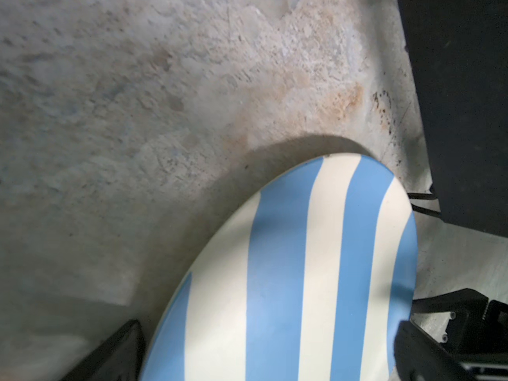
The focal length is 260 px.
the blue-white striped plate at 289,304 offset from gripper (L/R):
right: 12 millimetres
gripper advance to level with the blue-white striped plate at 289,304:
30 millimetres
